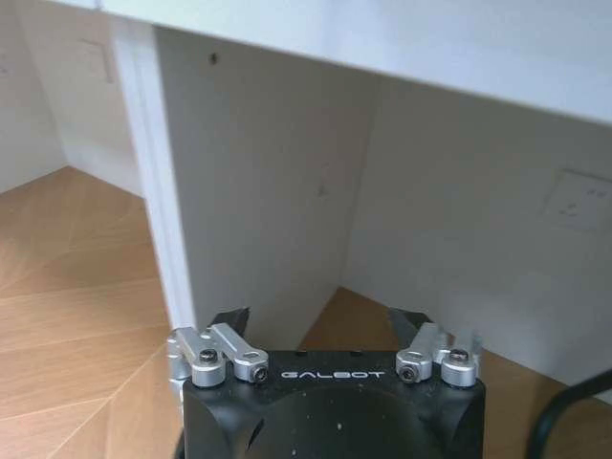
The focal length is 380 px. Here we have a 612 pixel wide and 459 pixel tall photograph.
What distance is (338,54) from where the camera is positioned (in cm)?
14.4

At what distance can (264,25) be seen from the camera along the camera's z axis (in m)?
0.153

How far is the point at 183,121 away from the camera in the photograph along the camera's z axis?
0.857ft

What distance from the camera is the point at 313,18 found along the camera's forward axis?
14.2 centimetres

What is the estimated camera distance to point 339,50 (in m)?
0.143

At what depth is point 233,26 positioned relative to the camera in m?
0.161

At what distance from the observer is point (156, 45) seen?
0.217 m

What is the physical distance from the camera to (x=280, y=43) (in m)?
0.153
